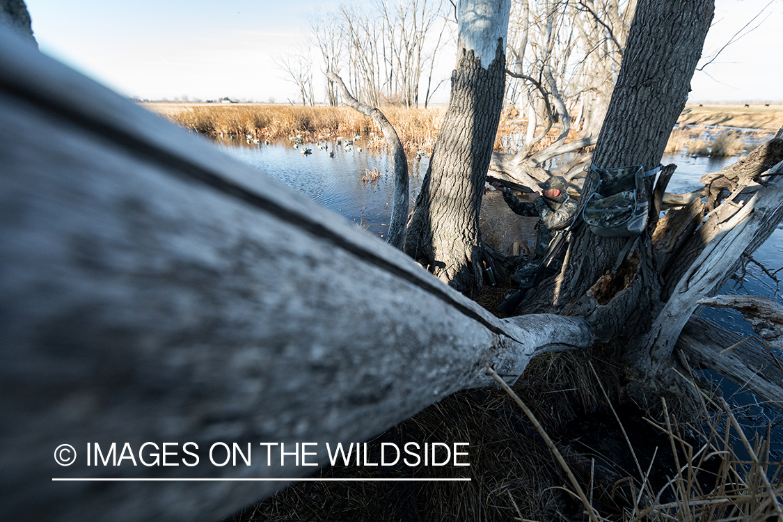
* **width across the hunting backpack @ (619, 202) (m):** 0.352
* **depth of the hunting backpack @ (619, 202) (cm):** 230.3
